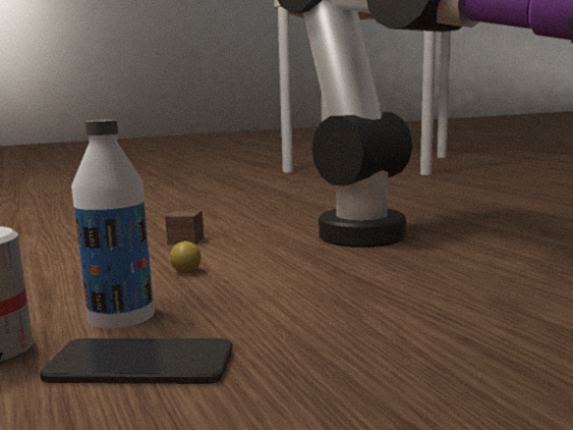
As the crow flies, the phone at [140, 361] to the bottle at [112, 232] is 13.7 cm.
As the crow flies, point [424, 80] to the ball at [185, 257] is 96.4 cm.
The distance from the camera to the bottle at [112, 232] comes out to 55.9 cm.
